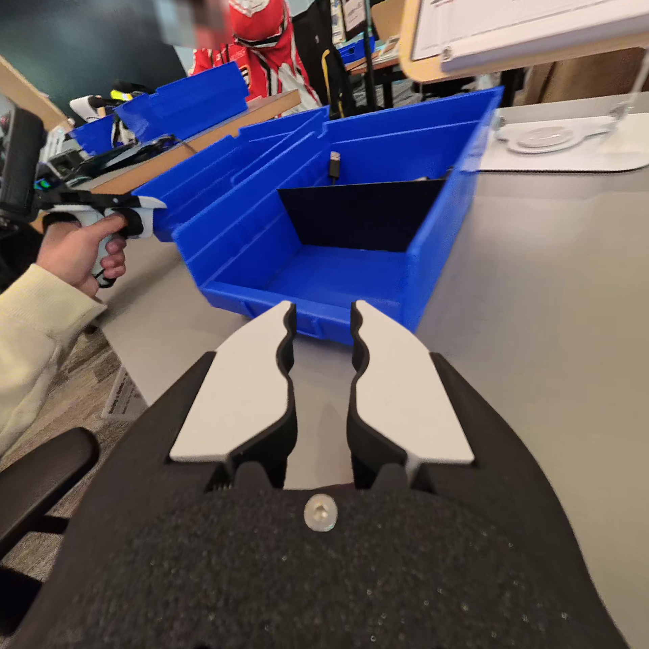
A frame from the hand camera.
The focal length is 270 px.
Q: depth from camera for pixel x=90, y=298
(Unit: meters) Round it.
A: 0.35 meters.
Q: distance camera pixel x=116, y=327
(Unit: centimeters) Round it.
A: 36 centimeters.
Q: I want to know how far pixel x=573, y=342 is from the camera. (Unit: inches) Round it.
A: 7 inches.
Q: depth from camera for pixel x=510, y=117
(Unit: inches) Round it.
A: 19 inches.
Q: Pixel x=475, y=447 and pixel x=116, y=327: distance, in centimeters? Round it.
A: 43 centimeters.
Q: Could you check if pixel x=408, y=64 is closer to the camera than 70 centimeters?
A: Yep.
